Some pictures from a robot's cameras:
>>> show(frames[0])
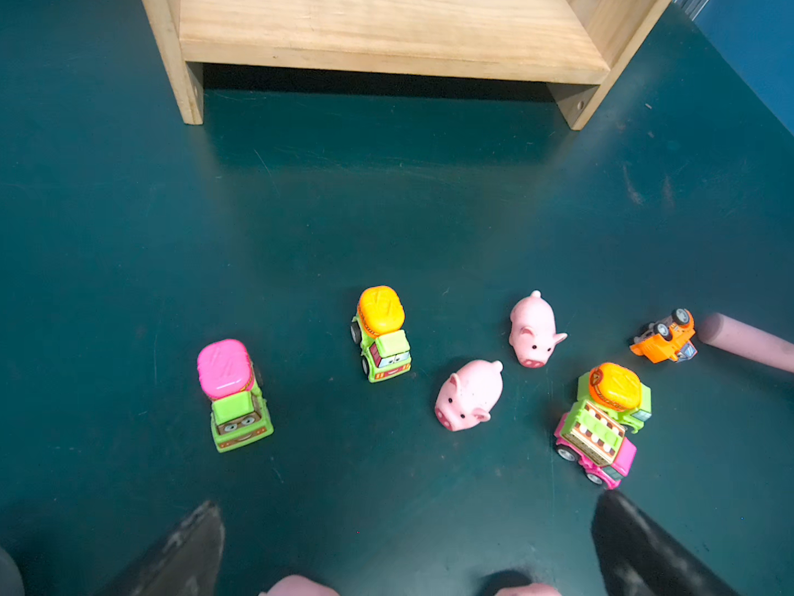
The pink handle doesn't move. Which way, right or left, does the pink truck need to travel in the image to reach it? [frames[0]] right
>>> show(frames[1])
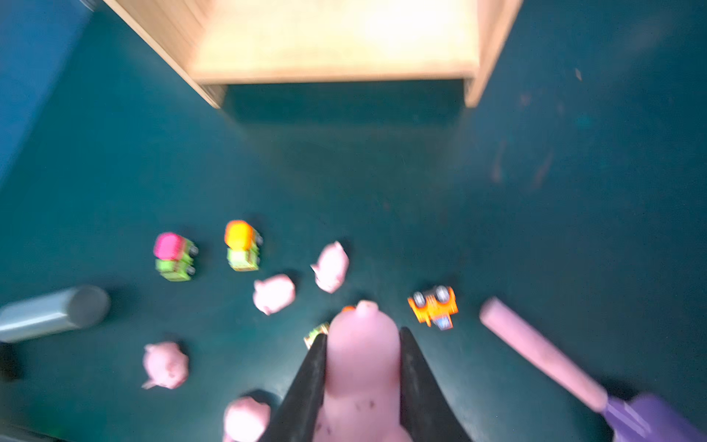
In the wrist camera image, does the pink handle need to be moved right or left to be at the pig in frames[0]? left
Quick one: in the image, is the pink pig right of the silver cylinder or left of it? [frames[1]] right
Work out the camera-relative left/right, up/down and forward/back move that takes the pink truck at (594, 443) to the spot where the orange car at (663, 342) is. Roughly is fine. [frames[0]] right: 8 centimeters; up: 5 centimeters; forward: 6 centimeters
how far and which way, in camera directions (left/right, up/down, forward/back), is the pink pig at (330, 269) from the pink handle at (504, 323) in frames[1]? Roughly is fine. left: 17 centimeters; up: 4 centimeters; forward: 4 centimeters
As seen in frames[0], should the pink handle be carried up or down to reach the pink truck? down
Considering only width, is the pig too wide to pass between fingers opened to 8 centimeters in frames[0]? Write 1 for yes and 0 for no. 0
